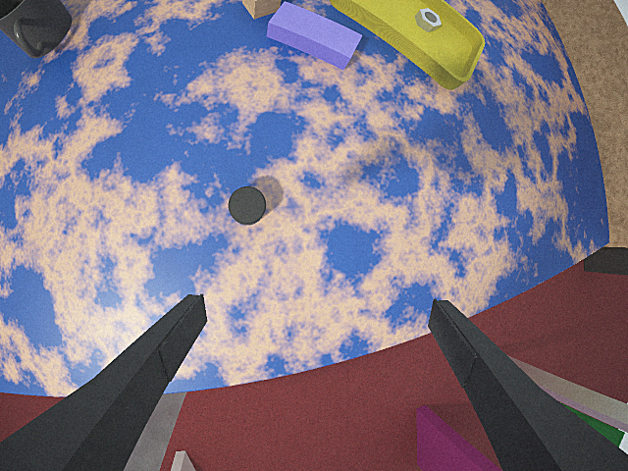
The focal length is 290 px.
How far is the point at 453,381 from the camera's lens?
1141 millimetres

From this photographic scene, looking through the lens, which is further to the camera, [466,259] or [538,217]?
[538,217]

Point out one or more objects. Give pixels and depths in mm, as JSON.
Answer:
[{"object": "tray", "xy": [441, 41], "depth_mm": 329}, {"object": "nut", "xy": [425, 23], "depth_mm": 309}, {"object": "block", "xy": [313, 34], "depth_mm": 265}, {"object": "cylinder", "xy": [247, 205], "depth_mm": 251}]

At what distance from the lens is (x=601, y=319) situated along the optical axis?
4.945 ft

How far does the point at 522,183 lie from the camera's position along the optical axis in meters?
0.360

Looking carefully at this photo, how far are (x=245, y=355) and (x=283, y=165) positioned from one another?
0.648 ft

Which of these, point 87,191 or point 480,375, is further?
point 87,191

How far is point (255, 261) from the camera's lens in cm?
28.1

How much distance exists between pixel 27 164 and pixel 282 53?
13.06 inches

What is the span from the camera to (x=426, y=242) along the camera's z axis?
320 mm

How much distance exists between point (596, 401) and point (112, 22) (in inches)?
58.94

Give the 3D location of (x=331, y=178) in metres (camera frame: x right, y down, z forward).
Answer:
(0.018, -0.059, 0.297)

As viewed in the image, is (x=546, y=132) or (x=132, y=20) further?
(x=546, y=132)

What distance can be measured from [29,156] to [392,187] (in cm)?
43.5

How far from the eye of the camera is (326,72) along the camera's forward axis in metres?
0.296

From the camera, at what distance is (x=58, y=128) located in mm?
230

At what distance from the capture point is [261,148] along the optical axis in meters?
0.282

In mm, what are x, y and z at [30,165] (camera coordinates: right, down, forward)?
(-332, -82, 222)
